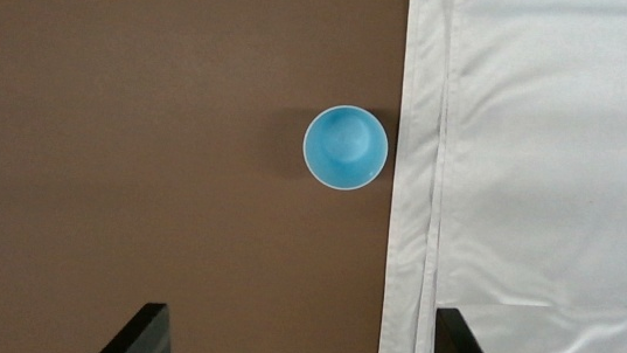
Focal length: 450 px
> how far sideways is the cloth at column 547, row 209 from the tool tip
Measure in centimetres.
That's 24.6 cm right.
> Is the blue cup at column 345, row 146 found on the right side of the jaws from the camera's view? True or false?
true
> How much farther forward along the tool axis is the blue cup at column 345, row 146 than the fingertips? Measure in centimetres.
Roughly 32.9 cm.
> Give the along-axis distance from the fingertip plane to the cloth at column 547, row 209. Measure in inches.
Approx. 13.0 in.
